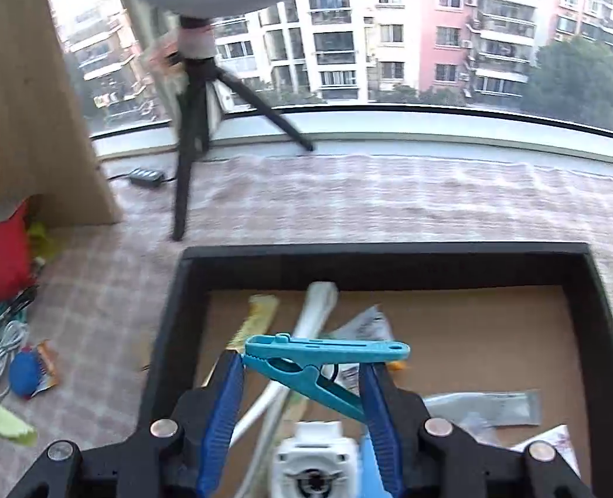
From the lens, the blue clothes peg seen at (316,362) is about 11.4 cm away.
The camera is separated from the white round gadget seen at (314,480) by 17.6 cm.
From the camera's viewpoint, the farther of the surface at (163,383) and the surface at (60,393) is the surface at (60,393).
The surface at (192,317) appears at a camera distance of 28.3 cm.
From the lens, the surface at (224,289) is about 31.5 cm away.
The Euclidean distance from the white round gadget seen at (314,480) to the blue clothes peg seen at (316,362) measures 11.3 cm.
